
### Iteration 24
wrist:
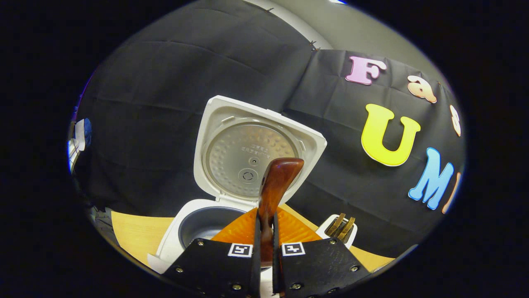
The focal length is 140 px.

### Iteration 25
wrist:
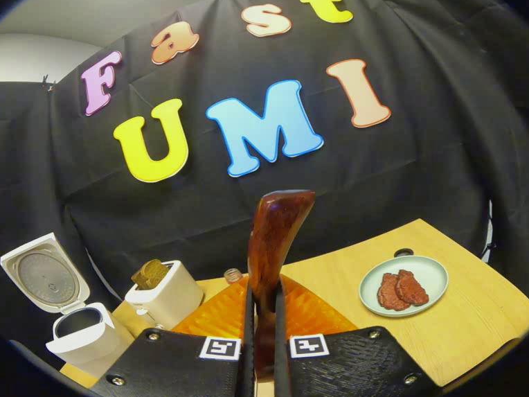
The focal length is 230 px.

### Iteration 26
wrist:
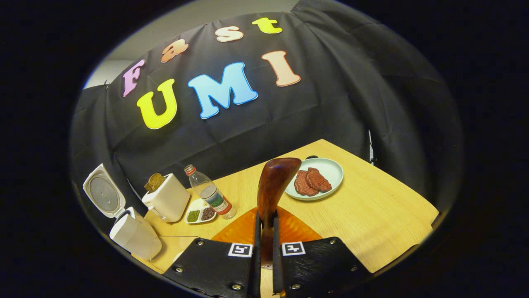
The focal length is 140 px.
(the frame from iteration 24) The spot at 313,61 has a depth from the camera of 82 cm.
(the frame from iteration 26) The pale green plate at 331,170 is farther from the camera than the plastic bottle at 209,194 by 7 cm.
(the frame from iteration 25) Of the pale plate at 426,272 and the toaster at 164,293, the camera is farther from the toaster.
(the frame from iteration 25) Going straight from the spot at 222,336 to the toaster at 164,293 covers 50 cm.
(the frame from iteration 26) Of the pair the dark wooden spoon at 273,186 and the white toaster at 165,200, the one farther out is the white toaster.
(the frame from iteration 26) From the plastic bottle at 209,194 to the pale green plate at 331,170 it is 38 cm.
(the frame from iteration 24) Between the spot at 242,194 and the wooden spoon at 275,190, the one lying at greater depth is the spot at 242,194.
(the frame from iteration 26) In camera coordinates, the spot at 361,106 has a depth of 53 cm.
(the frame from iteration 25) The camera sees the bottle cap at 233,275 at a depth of 36 cm.
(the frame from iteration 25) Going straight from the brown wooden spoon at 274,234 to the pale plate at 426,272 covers 49 cm.
